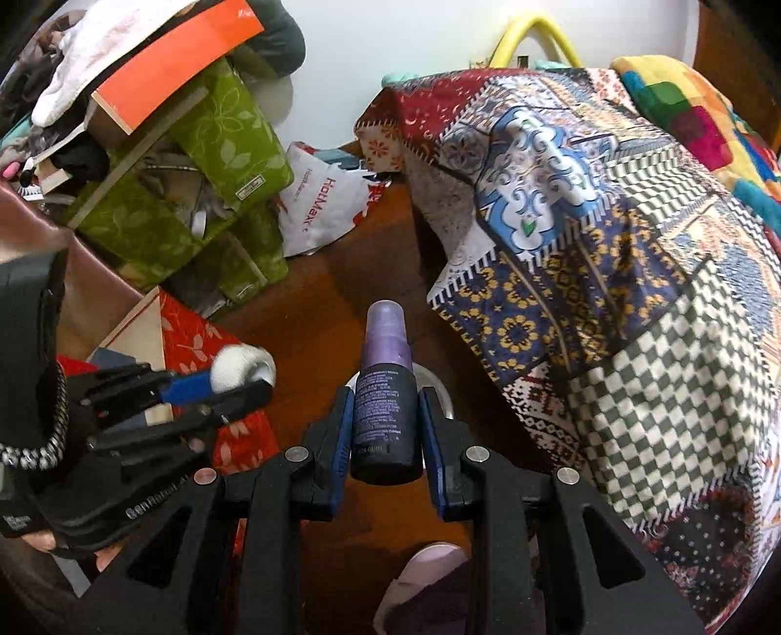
width of the dark spray bottle?
2.4 cm

The dark spray bottle and the tape roll: which of them is farther from the lens?
the tape roll

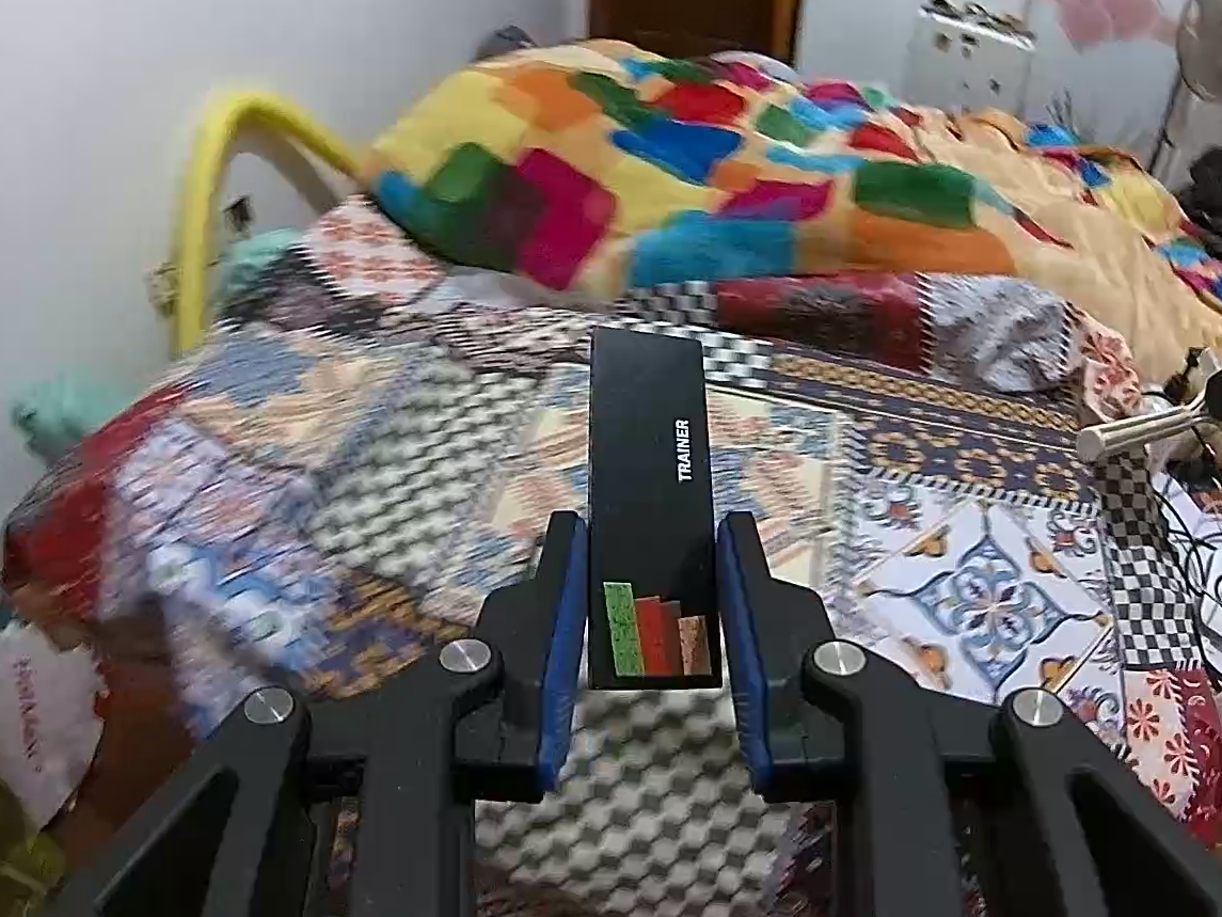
width of the black box?
2.4 cm

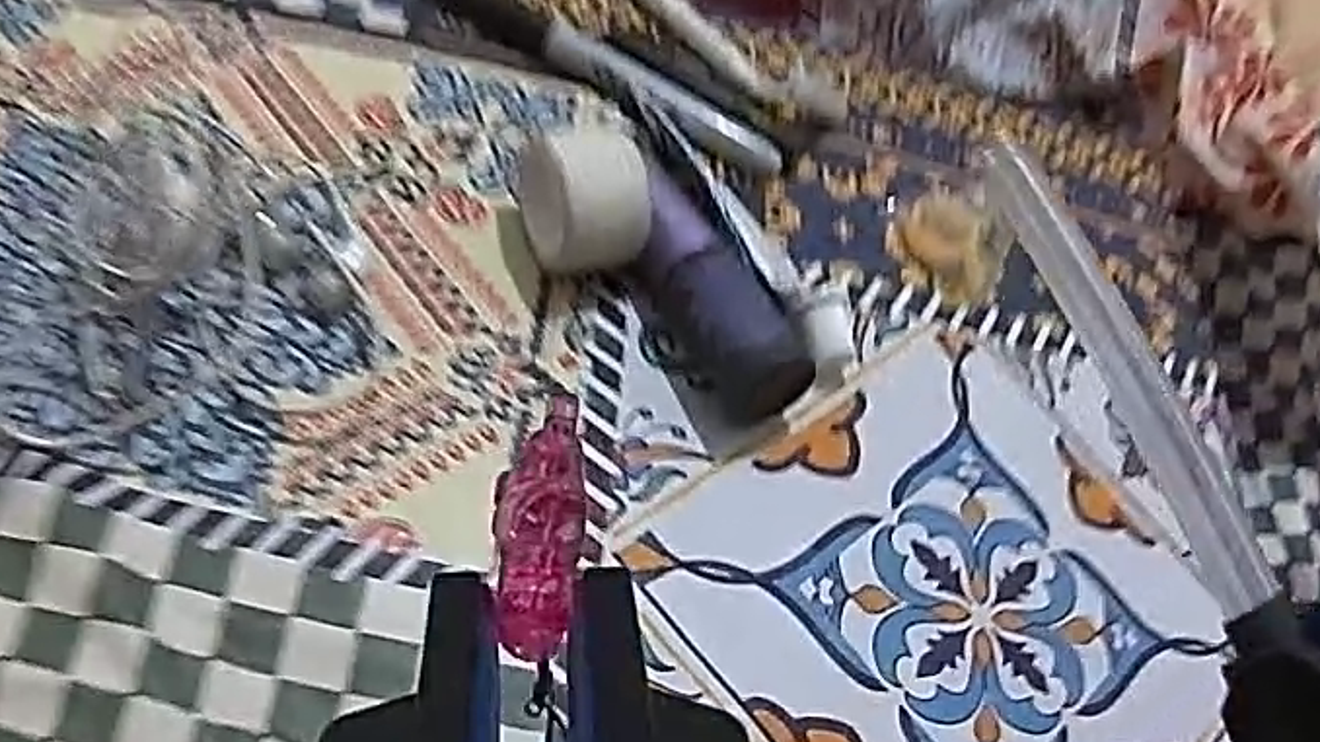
width of the white tape roll?
3.7 cm

